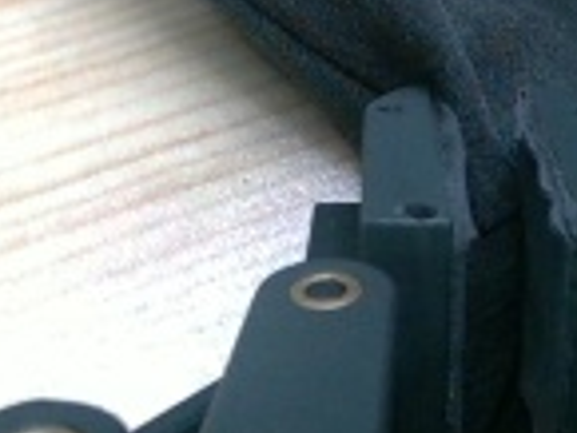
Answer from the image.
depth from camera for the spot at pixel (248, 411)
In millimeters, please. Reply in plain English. The estimated depth of the spot at pixel (248, 411) from the camera is 63 mm.
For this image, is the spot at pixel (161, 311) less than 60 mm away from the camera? no
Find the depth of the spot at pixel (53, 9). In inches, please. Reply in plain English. Measured from the camera, the spot at pixel (53, 9) is 5.4 in away.
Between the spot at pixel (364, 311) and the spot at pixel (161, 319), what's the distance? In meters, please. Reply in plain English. The real-world distance between the spot at pixel (364, 311) and the spot at pixel (161, 319) is approximately 0.049 m.
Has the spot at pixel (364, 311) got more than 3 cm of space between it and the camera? yes
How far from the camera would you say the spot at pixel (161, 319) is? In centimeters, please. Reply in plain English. Seen from the camera, the spot at pixel (161, 319) lies at a depth of 11.5 cm.
